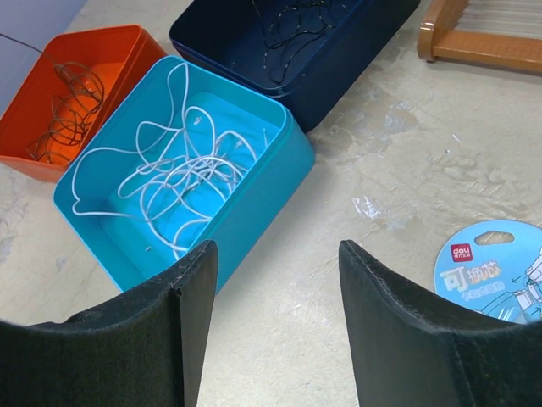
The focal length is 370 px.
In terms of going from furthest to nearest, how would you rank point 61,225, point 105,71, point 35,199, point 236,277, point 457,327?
point 105,71 → point 35,199 → point 61,225 → point 236,277 → point 457,327

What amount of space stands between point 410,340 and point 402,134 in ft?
0.820

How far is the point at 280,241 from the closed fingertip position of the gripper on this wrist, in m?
0.148

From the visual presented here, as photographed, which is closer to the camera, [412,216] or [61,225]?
[412,216]

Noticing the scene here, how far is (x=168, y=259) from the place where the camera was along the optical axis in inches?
13.17

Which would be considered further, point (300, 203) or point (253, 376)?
point (300, 203)

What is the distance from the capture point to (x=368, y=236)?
268mm

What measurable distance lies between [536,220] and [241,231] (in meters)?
0.200

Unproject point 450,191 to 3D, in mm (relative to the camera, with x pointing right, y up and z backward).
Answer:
(127, 9, -256)

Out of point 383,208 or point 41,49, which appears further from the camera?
point 41,49

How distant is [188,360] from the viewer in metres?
0.102

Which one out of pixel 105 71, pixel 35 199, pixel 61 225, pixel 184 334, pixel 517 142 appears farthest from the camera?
pixel 105 71

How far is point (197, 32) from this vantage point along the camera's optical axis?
40.1 cm

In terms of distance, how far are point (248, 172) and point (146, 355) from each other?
0.196 m

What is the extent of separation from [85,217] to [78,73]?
0.269 meters

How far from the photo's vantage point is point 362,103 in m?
0.317

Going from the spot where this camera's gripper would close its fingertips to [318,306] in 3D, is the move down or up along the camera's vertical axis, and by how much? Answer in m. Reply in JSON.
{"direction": "down", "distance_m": 0.056}

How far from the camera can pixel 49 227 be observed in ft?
1.415

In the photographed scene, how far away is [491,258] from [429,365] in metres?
0.204

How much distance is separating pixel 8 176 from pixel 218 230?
1.359ft

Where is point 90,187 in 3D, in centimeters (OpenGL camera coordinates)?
(-18.5, 1.6, -38.0)

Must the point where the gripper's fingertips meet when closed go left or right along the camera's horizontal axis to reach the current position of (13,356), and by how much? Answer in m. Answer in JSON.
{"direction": "left", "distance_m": 0.032}

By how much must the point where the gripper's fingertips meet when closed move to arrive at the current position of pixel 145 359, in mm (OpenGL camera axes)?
(-27, -13, 78)

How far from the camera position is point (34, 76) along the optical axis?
0.482m

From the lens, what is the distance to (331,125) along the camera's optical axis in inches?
12.67

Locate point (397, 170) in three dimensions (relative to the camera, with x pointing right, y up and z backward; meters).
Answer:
(0.097, 0.025, -0.279)

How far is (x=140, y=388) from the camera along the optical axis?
0.069m
